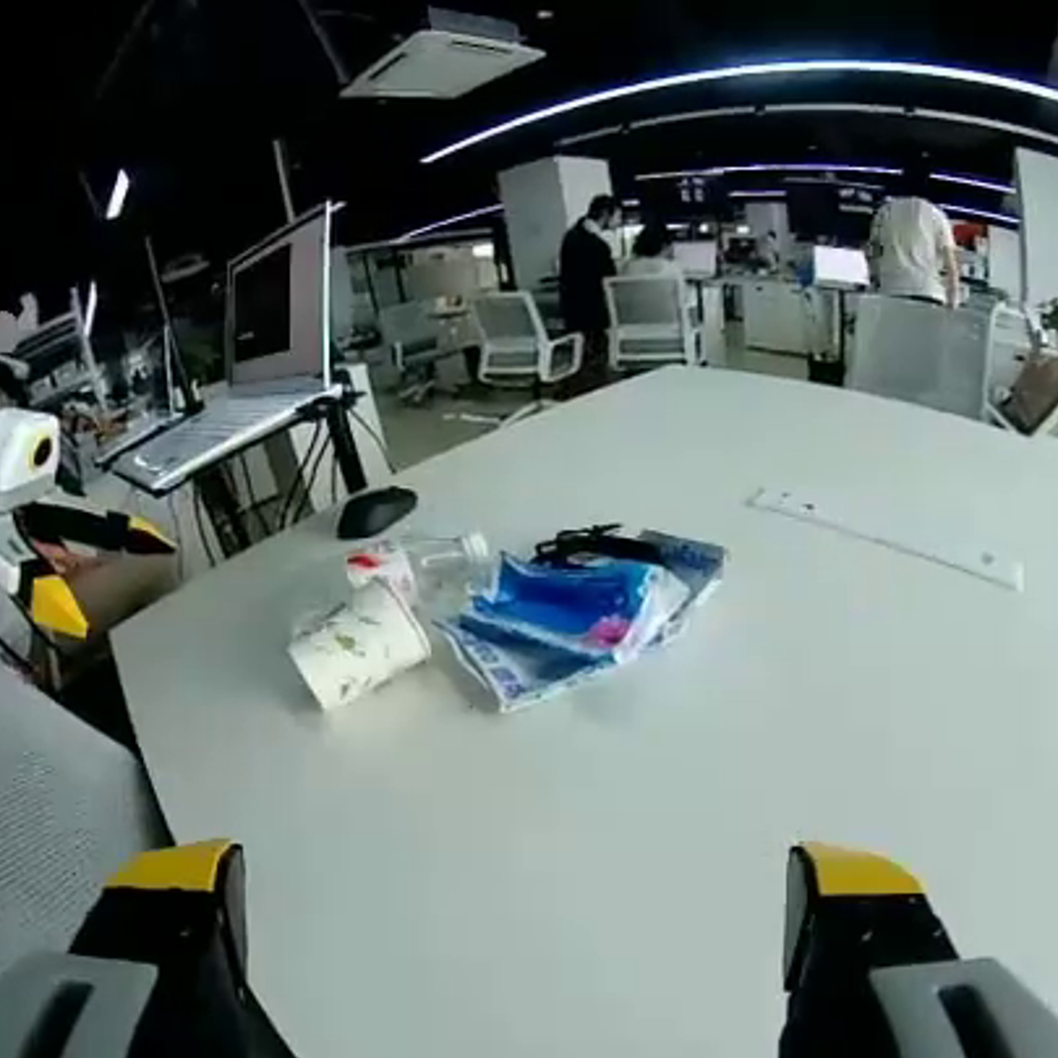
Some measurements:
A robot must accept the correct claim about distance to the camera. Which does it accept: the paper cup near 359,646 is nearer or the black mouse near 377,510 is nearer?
The paper cup is nearer.

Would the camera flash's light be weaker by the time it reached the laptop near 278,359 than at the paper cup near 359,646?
Yes.

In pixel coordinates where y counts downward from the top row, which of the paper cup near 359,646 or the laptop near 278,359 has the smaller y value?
The laptop.

